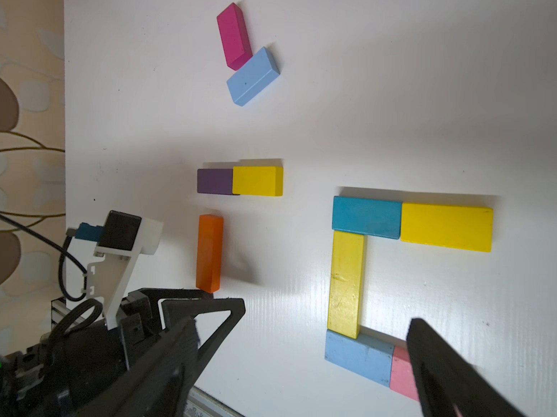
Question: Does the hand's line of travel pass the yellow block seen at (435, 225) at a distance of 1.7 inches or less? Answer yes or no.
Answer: No.

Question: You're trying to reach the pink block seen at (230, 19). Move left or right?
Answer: Left.

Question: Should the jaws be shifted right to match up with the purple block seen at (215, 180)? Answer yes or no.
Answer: No.

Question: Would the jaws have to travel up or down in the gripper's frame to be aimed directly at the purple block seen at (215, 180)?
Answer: Down.

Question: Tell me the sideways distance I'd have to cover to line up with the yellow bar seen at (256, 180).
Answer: 1.9 inches left.

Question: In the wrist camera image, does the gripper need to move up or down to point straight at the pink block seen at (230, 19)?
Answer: Up.

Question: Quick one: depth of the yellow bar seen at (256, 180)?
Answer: Approx. 10.4 inches.

